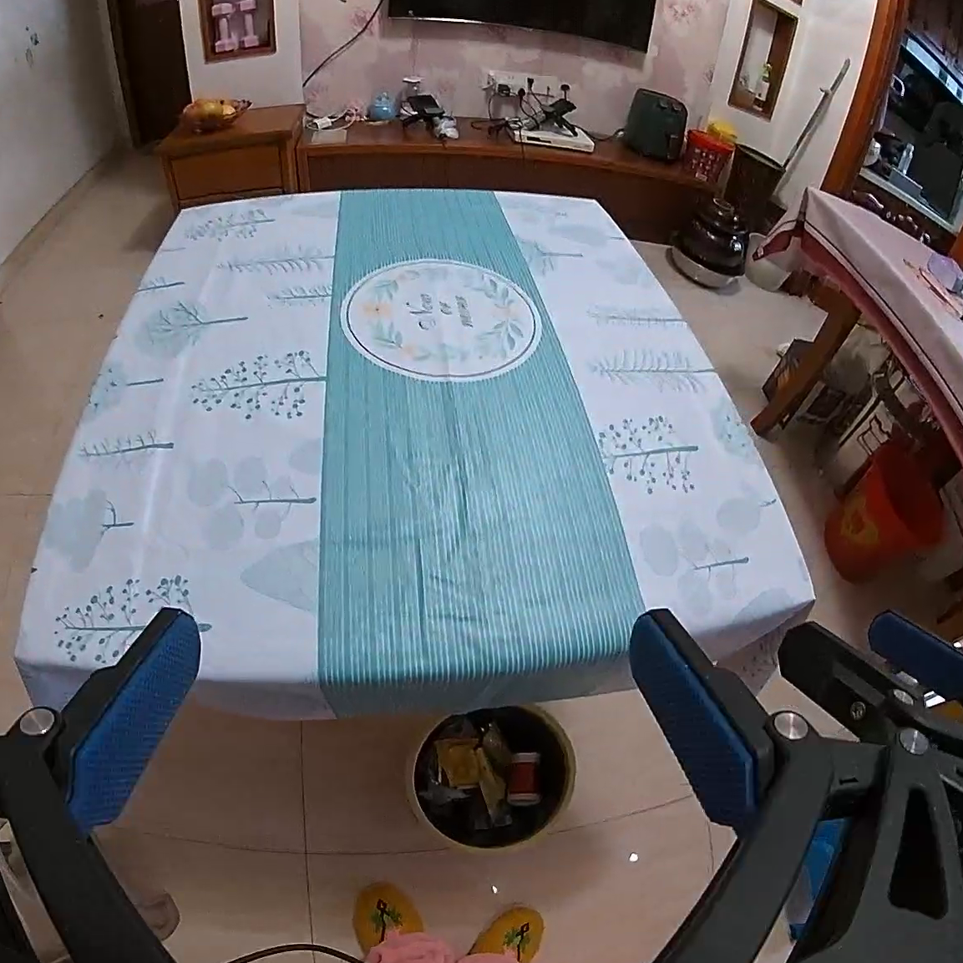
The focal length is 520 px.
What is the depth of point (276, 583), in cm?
33.7
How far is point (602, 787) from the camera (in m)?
0.774
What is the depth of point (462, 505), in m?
0.376
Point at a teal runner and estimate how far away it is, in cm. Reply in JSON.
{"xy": [473, 549], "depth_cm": 35.7}
